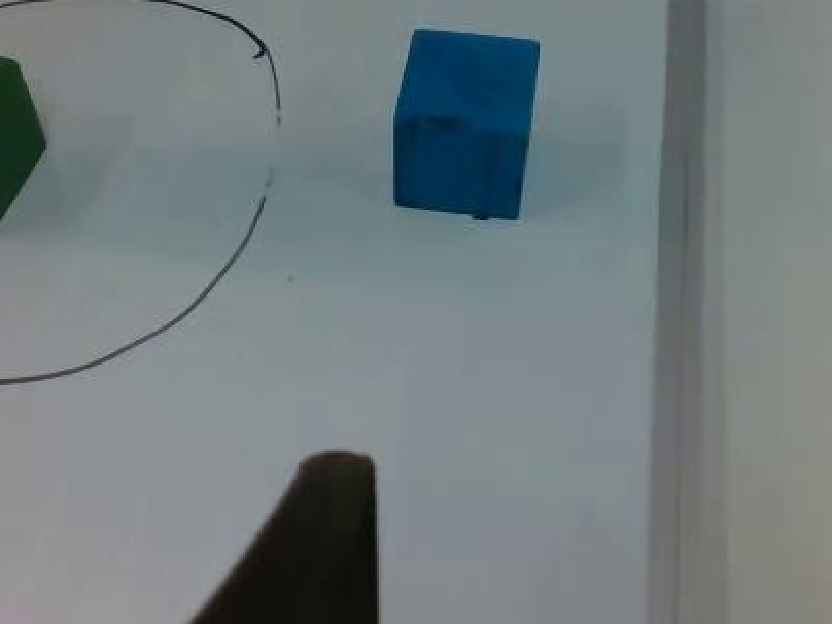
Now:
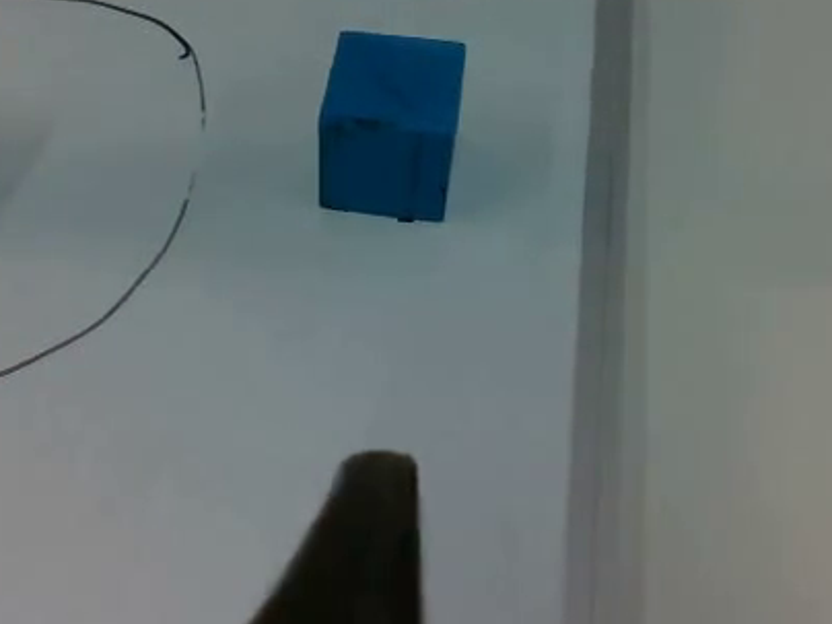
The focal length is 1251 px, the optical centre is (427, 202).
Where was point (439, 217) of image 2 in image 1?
[514, 215]
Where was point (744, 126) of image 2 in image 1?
[821, 124]
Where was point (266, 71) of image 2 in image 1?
[340, 69]
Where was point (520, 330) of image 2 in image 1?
[596, 328]
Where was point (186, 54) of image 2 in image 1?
[261, 53]
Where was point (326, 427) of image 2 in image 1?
[404, 423]
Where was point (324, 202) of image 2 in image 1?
[399, 200]
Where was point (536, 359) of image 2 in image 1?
[613, 357]
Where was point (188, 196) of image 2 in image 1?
[265, 194]
